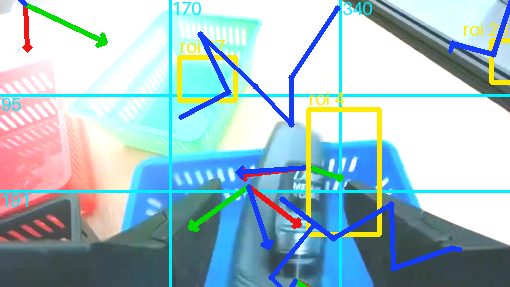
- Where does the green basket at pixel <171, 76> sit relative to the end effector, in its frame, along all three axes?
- You'd move 10.7 centimeters left, 2.7 centimeters up and 20.9 centimeters forward.
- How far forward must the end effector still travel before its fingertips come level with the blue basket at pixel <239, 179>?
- About 5.7 centimeters.
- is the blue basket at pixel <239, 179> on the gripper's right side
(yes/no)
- No
